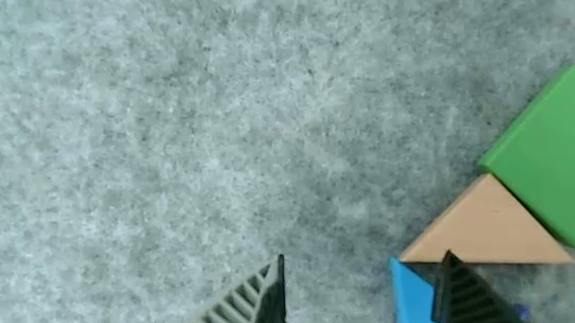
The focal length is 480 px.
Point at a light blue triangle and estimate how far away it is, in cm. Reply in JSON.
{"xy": [416, 322], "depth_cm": 13.4}
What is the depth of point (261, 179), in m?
0.138
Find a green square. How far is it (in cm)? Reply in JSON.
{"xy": [573, 152], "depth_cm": 12.7}
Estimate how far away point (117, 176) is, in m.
0.138
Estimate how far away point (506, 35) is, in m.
0.133
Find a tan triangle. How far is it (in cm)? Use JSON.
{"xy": [488, 232], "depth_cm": 13.0}
